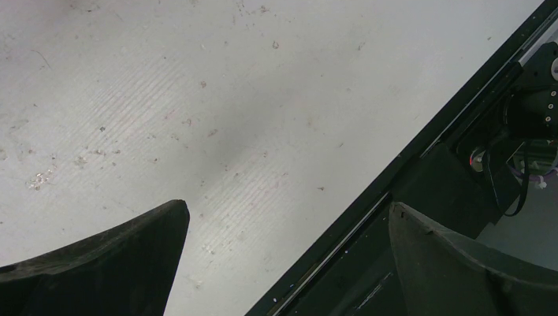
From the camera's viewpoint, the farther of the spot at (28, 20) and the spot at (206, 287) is the spot at (206, 287).
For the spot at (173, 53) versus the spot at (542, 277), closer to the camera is the spot at (542, 277).
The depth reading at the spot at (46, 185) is 11.6 inches.
